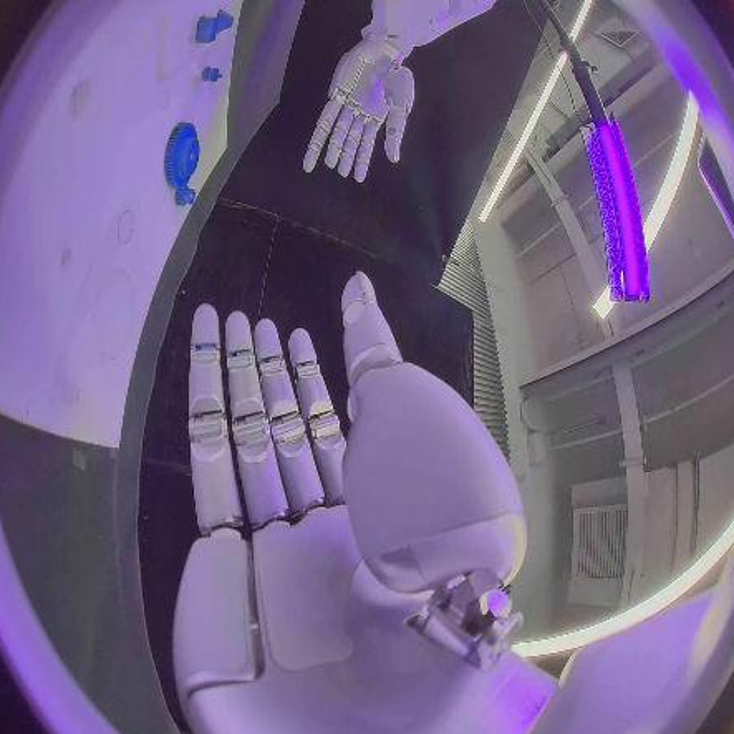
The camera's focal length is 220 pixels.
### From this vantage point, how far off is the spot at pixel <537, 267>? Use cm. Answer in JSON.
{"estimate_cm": 207.2}

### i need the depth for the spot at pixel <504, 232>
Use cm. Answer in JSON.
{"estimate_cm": 249.4}

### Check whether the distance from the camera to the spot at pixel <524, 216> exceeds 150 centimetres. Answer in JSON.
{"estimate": true}

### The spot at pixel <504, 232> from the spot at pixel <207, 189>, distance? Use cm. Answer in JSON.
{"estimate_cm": 329.5}

